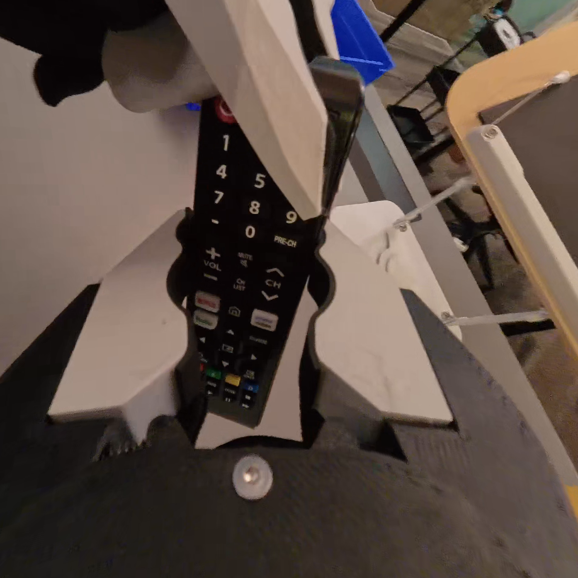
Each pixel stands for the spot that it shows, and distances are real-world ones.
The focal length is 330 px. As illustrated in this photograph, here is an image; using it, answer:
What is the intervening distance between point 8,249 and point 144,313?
0.203 metres

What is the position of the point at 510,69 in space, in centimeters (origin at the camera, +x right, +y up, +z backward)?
(20.8, 21.2, -32.1)

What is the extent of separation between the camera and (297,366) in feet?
1.072

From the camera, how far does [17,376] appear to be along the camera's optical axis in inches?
2.53

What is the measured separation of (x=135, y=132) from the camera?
0.288 meters

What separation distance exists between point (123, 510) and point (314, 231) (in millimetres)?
83

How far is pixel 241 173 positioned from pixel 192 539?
0.279 ft

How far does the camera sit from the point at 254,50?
0.207 ft

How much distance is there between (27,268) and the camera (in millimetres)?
210

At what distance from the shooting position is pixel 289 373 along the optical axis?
1.049 feet

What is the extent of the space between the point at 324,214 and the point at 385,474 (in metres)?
0.069

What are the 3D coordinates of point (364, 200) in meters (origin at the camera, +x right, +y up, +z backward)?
(0.103, 0.130, -0.477)

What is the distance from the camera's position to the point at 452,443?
2.58 inches

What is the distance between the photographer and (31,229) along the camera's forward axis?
8.55 inches

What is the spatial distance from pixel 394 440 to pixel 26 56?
0.380 m

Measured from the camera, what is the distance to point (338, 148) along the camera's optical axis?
0.291 feet

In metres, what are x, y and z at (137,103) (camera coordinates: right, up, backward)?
(-0.045, 0.055, -0.087)
